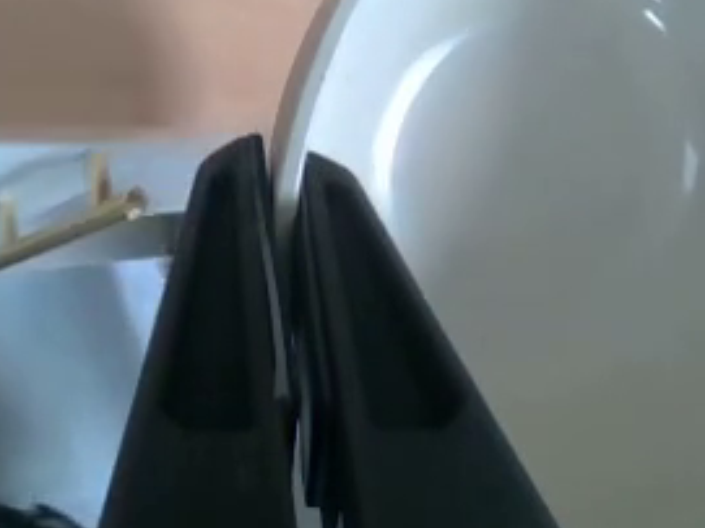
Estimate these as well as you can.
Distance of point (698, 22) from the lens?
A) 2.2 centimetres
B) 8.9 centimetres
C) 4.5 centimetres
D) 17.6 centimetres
D
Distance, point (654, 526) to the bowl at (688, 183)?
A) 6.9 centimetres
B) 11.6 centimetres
A
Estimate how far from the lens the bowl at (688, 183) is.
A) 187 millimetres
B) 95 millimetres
A
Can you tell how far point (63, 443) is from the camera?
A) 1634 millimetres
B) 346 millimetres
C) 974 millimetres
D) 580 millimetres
C
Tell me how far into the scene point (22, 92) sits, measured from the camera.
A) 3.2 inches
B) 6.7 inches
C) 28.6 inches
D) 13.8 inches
B
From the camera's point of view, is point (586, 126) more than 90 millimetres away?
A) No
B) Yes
B
